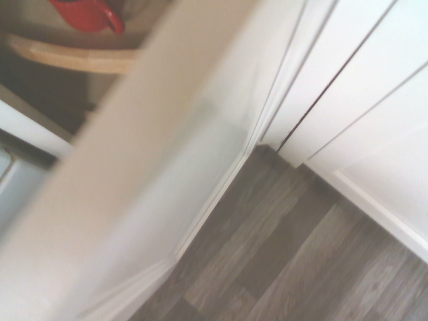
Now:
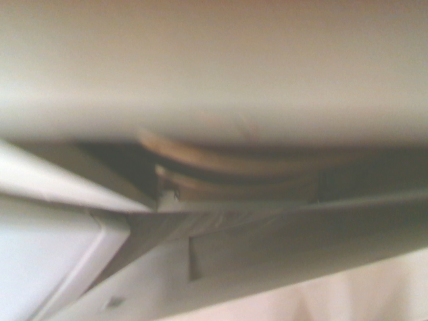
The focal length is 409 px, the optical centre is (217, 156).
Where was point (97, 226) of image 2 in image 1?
[9, 157]
